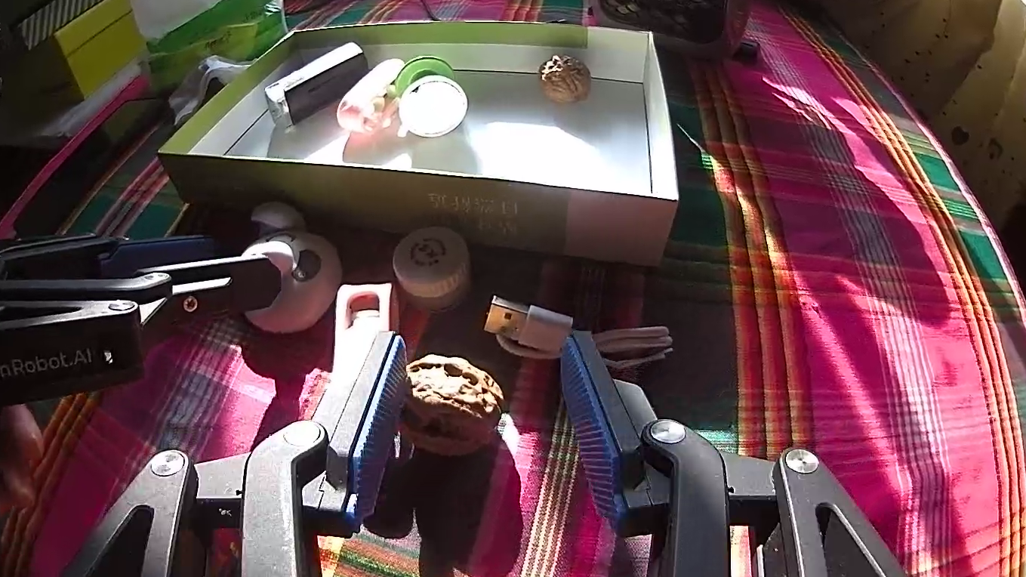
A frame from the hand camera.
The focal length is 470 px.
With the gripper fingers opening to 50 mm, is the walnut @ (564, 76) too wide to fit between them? no
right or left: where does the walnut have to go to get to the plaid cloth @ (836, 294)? right
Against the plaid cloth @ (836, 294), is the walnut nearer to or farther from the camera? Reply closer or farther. farther
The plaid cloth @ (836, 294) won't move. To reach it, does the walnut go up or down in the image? down
